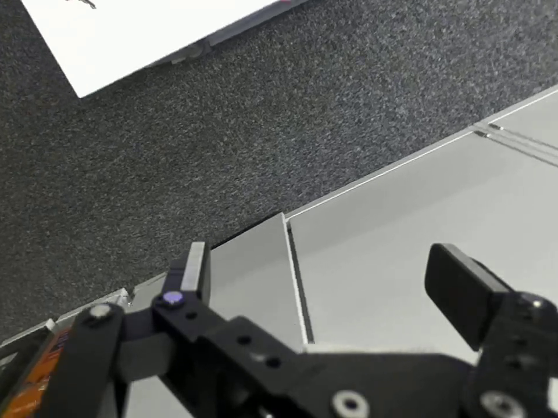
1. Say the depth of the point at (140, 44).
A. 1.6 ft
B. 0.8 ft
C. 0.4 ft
A
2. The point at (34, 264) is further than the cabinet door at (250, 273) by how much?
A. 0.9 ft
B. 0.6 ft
A
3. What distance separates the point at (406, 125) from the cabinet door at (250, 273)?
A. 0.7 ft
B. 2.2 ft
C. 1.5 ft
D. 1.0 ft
B
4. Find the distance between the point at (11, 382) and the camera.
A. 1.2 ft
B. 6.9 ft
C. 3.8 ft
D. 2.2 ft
C
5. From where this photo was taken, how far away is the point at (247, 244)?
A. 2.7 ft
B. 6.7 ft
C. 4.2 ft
C
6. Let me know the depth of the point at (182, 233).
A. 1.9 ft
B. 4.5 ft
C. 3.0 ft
B
